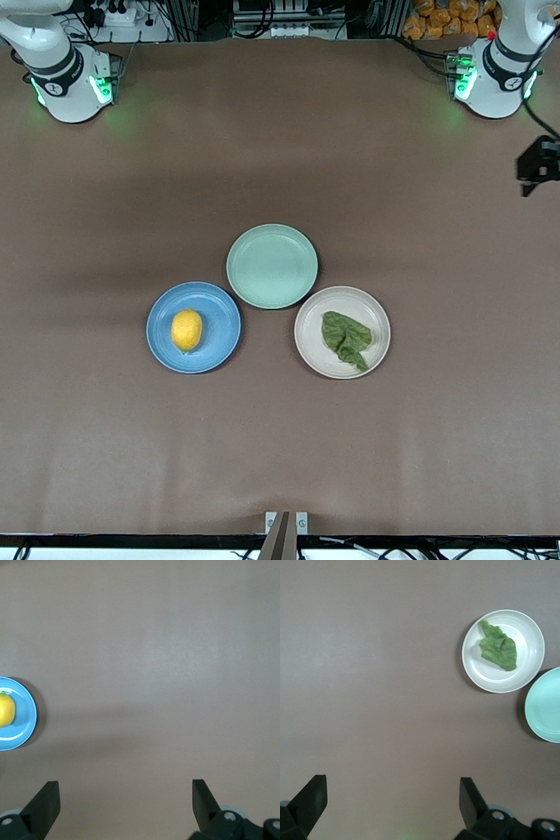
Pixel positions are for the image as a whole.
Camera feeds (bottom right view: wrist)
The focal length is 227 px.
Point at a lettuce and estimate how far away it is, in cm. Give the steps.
Location: (498, 647)
Endpoints: (489, 661), (505, 633)
Size in the image = √((505 - 489)² + (661 - 633)²) = 32 px
True size ≈ 8.0 cm
Distance = focal length · true size / size in the image = 227 · 8.0 / 32 = 56.8 cm
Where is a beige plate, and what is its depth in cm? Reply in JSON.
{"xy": [530, 648], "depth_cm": 55.3}
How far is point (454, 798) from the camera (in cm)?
64.6
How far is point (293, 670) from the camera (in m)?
0.592
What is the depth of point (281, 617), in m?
0.570
